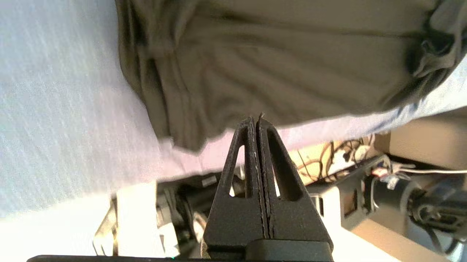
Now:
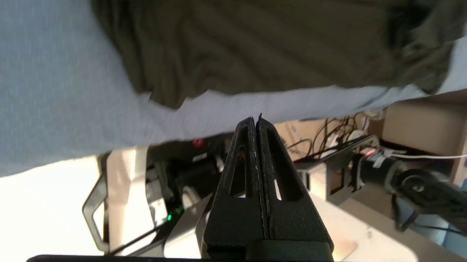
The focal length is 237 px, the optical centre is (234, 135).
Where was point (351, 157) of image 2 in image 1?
[363, 179]
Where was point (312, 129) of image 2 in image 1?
[319, 146]
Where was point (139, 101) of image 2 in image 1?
[162, 146]
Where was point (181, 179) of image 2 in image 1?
[190, 202]
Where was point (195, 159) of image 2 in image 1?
[204, 183]
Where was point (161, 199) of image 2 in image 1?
[171, 225]
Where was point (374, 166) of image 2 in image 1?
[388, 187]
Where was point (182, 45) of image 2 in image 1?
[205, 92]
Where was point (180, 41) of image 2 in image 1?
[203, 88]
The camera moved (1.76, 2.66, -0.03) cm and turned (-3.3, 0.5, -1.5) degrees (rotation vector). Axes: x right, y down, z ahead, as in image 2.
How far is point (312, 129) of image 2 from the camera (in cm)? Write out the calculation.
Same point in image 1: (319, 146)
Lens distortion: small
Corrected for the turn = (319, 146) rotated by (3.3, -0.5, 1.5) degrees = (316, 135)
Shift in y = 135 - 129 = 6 px, too small to triangulate
Depth ≈ 115.6 cm
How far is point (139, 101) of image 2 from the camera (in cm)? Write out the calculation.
Same point in image 1: (162, 146)
Lens distortion: small
Corrected for the turn = (162, 146) rotated by (3.3, -0.5, 1.5) degrees = (160, 130)
Shift in y = 130 - 101 = 29 px
Pixels from centre = 130 - 135 = -5 px
Depth = (focal length × move down - pixels from centre × move ahead) / shift = (237 × 2.66 - (-5) × (-0.03)) / 29 = (630.42 - 0.15) / 29 = 630.27 / 29 = 21.7 cm
